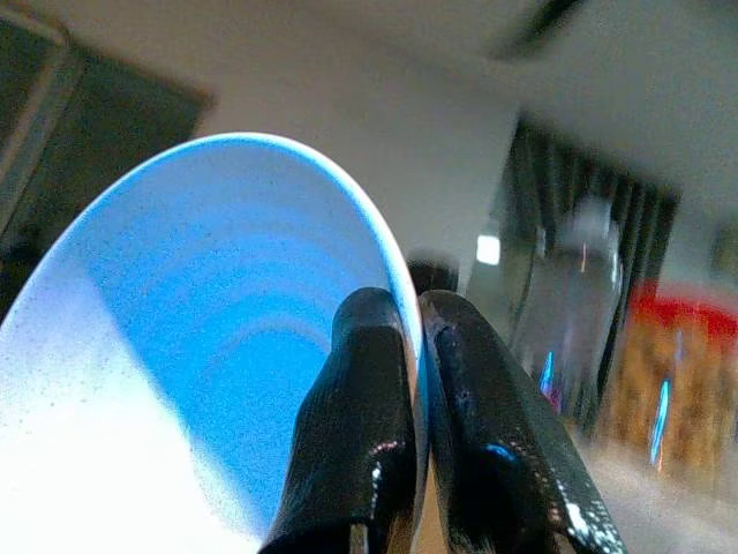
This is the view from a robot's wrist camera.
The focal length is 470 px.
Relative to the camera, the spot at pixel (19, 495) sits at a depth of 13.8 centimeters.
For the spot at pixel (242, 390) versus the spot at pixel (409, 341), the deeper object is the spot at pixel (242, 390).
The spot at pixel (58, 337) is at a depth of 15.7 centimeters.
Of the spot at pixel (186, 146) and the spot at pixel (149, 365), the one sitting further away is the spot at pixel (149, 365).
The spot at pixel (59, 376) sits 15.6 centimeters from the camera.
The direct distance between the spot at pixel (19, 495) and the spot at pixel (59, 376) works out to 3.6 centimeters.
